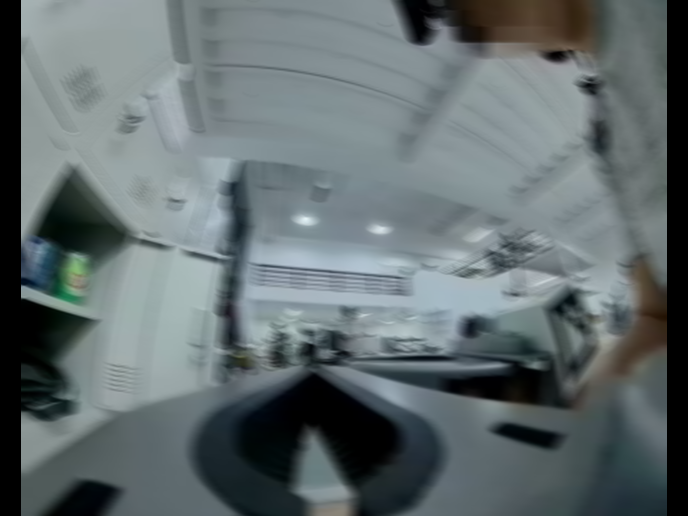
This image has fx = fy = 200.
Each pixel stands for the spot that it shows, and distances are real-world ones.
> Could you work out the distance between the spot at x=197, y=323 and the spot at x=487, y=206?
3.03 m.
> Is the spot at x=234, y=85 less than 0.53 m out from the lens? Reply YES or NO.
NO.
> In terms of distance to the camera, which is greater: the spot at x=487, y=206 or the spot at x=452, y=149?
The spot at x=487, y=206.
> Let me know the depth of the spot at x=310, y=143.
1.67 m.
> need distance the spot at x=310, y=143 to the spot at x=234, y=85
0.80 m.
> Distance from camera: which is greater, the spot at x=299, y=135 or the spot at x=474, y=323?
The spot at x=299, y=135.
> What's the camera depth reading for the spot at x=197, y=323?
0.40 m.
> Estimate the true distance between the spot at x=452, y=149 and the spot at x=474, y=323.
2.27 m.
